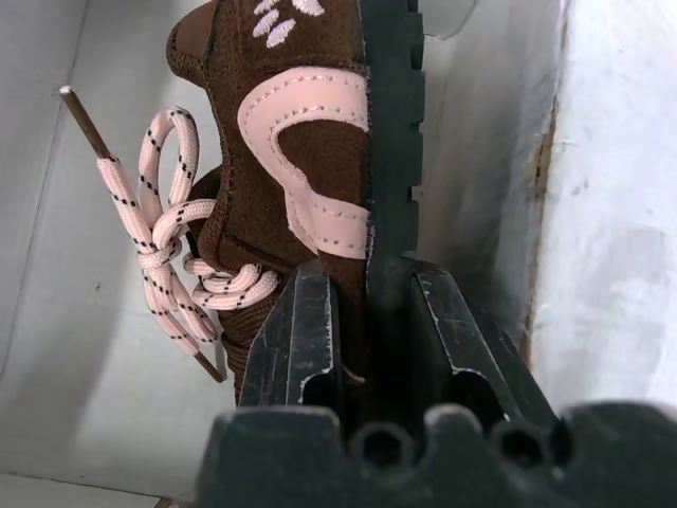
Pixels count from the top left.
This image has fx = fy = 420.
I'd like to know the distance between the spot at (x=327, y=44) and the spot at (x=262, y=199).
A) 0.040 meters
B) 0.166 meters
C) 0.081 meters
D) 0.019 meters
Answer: A
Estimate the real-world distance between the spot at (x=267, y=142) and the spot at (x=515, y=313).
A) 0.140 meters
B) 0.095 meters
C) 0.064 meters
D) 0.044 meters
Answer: C
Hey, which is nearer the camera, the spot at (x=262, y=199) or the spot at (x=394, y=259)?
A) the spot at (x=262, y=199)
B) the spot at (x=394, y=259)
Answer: B
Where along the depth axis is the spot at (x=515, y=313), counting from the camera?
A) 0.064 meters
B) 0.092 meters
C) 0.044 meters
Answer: B
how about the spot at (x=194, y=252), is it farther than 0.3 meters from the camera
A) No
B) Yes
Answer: A
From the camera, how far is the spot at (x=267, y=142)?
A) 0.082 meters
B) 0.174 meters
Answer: A
